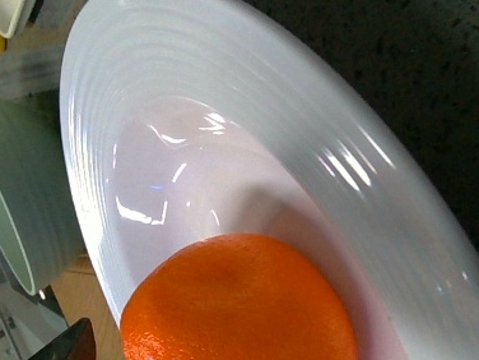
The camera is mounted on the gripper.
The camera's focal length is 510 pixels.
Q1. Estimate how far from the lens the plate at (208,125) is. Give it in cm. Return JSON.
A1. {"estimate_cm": 15.1}

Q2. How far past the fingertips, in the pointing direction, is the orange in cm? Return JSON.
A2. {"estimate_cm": 1.6}

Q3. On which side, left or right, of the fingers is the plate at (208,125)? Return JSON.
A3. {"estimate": "left"}

